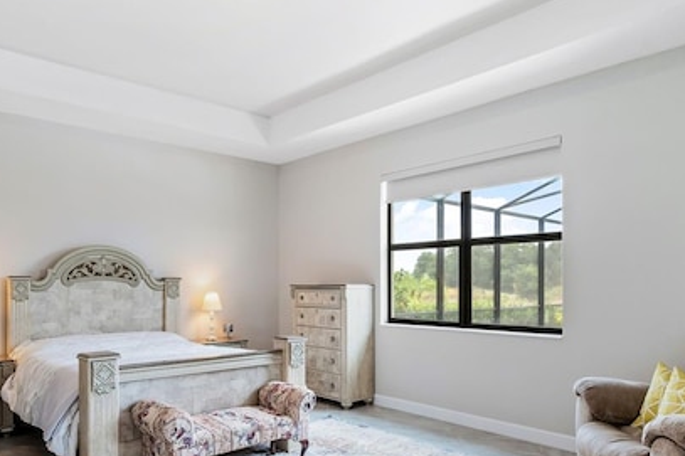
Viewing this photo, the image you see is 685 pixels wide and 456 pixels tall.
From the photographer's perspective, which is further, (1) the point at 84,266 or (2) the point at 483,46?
(1) the point at 84,266

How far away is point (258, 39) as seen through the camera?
12.7 feet

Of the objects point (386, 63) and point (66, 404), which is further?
point (386, 63)

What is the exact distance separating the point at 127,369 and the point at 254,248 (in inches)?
132

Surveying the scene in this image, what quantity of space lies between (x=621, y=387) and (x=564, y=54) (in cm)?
209

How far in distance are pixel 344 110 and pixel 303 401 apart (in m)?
2.64

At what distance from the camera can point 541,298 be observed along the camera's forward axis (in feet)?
13.9

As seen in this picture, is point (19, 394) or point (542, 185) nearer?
point (19, 394)

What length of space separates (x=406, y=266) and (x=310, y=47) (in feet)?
7.55

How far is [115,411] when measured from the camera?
2.82 metres

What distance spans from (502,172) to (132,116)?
3177 mm

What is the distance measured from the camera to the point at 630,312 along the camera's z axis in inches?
144

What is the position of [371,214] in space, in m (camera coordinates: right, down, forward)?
(0.28, -0.12, 5.46)

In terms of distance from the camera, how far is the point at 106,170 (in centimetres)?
510

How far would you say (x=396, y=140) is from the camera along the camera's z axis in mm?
5267

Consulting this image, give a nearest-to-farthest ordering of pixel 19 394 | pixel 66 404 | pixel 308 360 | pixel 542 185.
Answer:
pixel 66 404
pixel 19 394
pixel 542 185
pixel 308 360

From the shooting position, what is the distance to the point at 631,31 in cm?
331

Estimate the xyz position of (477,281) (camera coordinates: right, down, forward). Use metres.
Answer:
(1.17, 0.48, 4.69)

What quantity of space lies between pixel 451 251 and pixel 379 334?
43.9 inches

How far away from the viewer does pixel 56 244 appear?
4723 mm

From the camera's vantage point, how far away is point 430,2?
3423 mm

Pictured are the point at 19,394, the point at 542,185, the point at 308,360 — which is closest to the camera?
the point at 19,394

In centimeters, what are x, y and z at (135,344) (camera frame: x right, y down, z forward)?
(-177, 99, 436)
